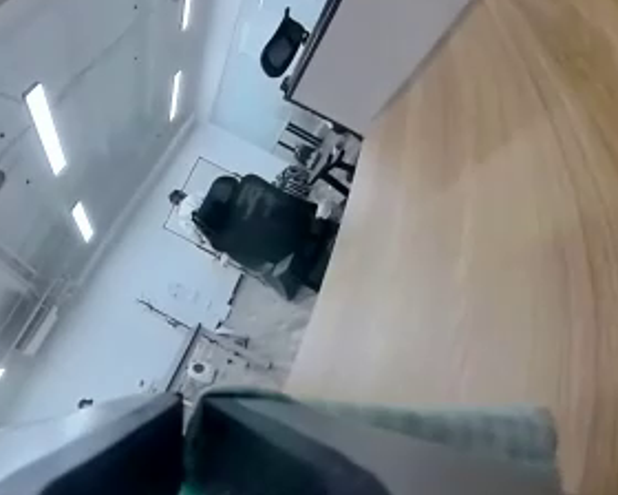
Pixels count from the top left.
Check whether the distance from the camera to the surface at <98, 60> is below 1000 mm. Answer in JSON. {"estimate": false}
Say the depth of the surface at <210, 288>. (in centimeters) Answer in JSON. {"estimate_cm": 528.3}
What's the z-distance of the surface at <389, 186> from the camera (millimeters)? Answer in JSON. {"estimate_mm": 648}
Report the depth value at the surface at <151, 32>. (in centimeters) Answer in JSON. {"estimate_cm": 438.2}
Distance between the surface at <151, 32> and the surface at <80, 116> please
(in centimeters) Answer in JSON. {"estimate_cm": 199.3}
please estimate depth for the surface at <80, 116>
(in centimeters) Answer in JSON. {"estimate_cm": 364.9}
